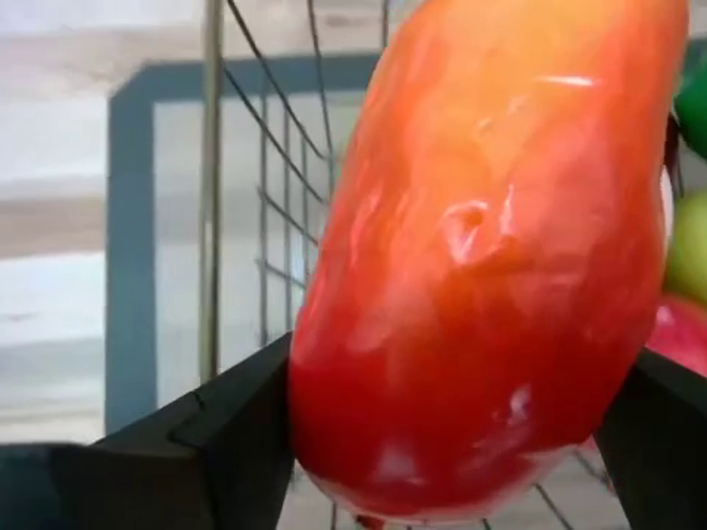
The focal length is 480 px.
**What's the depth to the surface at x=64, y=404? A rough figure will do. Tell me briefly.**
I'd say 10 in.

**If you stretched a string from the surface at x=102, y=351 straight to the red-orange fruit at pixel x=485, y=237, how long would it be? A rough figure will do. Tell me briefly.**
My estimate is 10 in.

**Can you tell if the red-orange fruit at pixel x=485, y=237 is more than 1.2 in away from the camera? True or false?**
True

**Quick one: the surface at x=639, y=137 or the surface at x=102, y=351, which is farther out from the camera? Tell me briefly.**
The surface at x=102, y=351 is more distant.

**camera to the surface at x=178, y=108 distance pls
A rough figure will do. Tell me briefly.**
Roughly 11 in.

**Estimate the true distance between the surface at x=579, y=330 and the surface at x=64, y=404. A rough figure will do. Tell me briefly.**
They're about 10 in apart.

